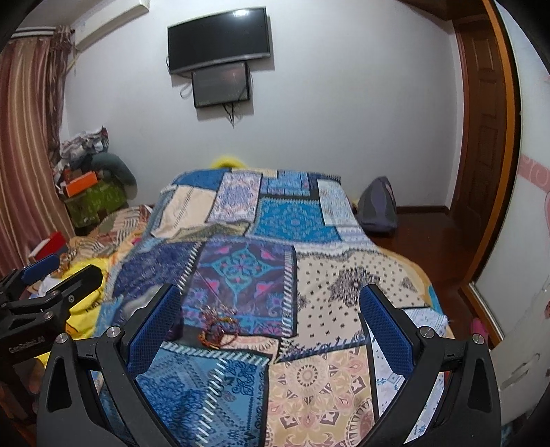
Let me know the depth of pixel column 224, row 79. The depth is 1.160 m.
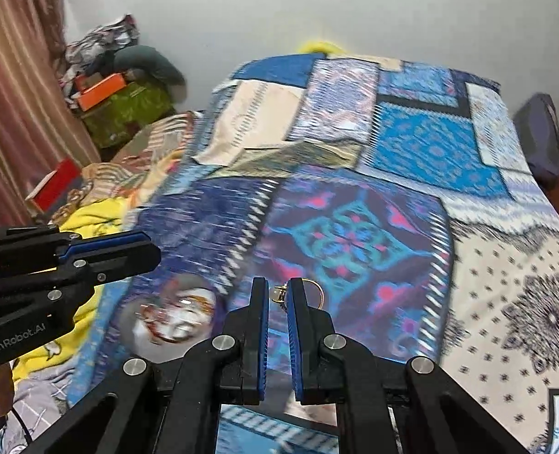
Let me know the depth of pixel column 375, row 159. The depth is 0.422 m.
